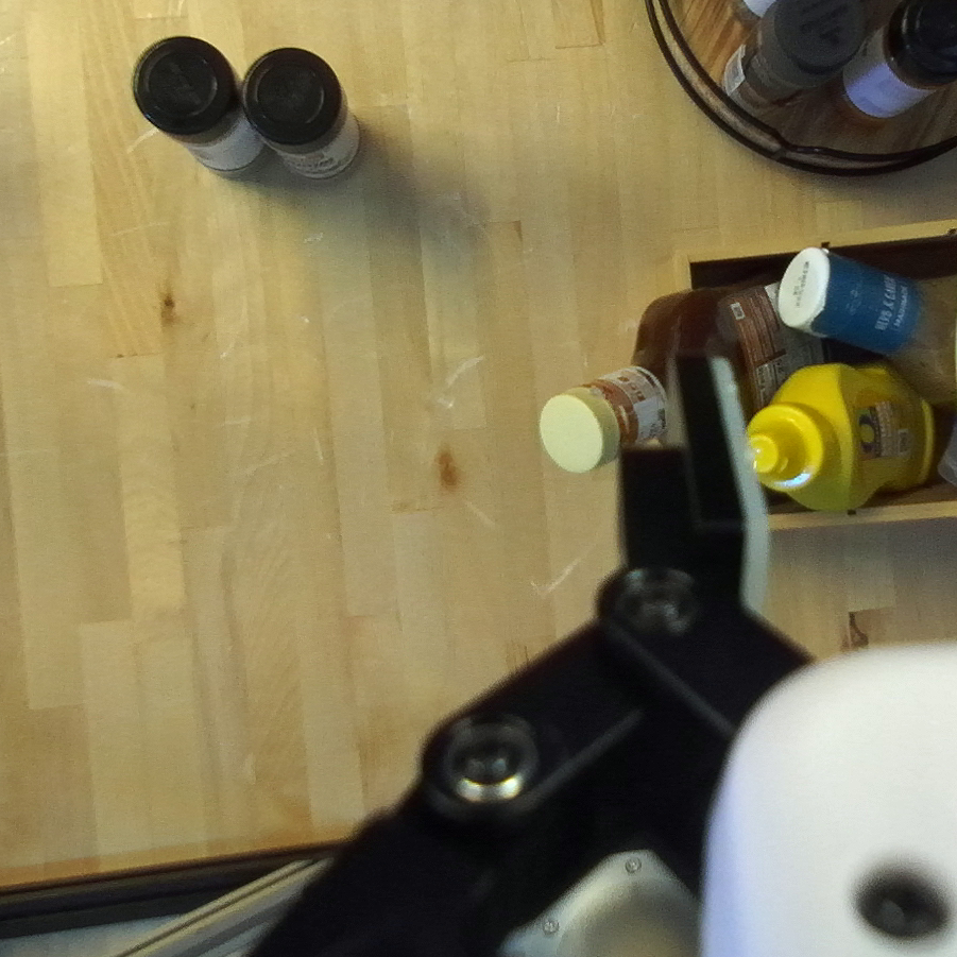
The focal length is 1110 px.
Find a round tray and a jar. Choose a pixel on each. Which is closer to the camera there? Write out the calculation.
Round tray: pixel (813, 140), depth ~ 61.5 cm
Jar: pixel (933, 40), depth ~ 50.9 cm
Compare the depths: 50.9 < 61.5
Answer: jar
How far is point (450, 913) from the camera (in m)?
0.090
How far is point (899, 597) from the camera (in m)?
0.644
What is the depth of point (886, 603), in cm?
64.3
